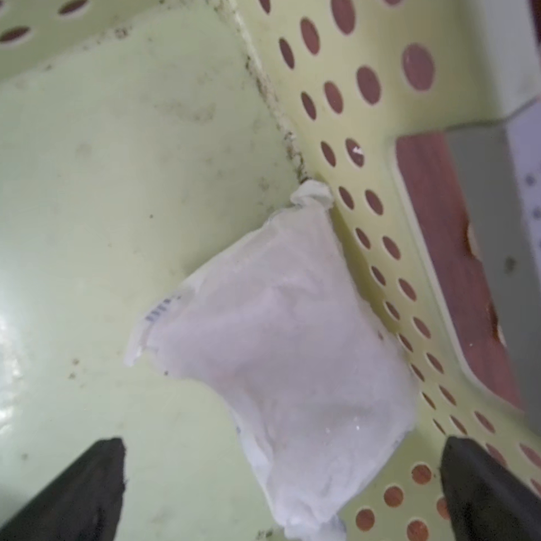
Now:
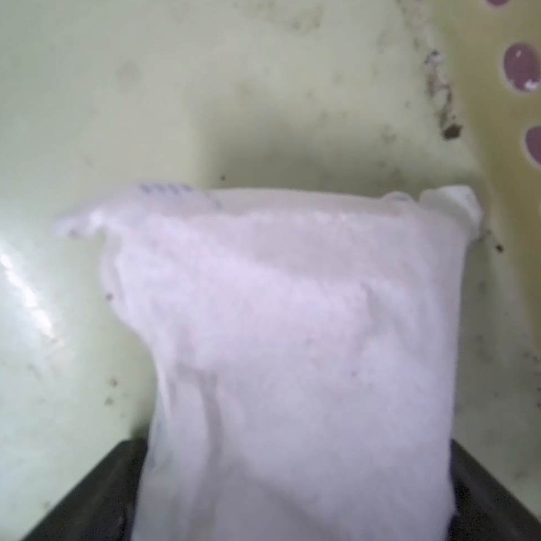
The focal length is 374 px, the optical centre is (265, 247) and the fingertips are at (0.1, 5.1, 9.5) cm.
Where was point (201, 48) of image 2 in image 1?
[135, 135]
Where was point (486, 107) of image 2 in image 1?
[319, 169]
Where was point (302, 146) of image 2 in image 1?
[206, 194]
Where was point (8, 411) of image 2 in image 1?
out of view
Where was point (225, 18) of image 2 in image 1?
[148, 115]
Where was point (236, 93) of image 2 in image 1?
[160, 163]
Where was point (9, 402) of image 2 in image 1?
out of view
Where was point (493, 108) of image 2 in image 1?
[322, 171]
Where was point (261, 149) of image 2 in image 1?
[180, 197]
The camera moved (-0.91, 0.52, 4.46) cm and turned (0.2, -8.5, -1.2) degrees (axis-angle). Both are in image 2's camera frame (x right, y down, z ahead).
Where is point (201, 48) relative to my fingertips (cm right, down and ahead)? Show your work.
Match in image 1: (135, 135)
Lens distortion: small
Without the rotation = (135, 135) rotated by (-0.2, 8.5, 1.2) degrees = (197, 139)
Disparity in y = 139 - 48 = 91 px
Pixels from centre = 139 - 247 = -108 px
Depth = (focal length × move down - pixels from centre × move ahead) / disparity = (374 × 0.52 - (-108) × 4.46) / 91 = (194.48 - (-481.68)) / 91 = 676.16 / 91 = 7.4 cm
Right of the camera ≈ -1.3 cm
Down from the camera ≈ -3.7 cm
From the fingertips = (right, down, depth) - fingertips = (-1.3, -3.7, 7.4) - (0.1, 5.1, 9.5) = (-1.4, -8.8, -2.1) cm
Between the fingers? no
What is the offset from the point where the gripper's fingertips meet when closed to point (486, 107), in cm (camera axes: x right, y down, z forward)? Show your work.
Match in image 1: (319, 169)
Lens distortion: small
Without the rotation = (319, 169) rotated by (-0.2, 8.5, 1.2) degrees = (379, 170)
Disparity in x = 379 - 486 = -107 px
Pixels from centre = 379 - 265 = 114 px
Depth = (focal length × move right - pixels from centre × move ahead) / disparity = (374 × (-0.91) - 114 × 4.46) / (-107) = (-340.34 - 508.44) / (-107) = -848.78 / (-107) = 7.9 cm
Right of the camera ≈ 4.7 cm
Down from the camera ≈ -2.8 cm
From the fingertips = (right, down, depth) - fingertips = (4.7, -2.8, 7.9) - (0.1, 5.1, 9.5) = (4.6, -7.9, -1.6) cm
Between the fingers? no
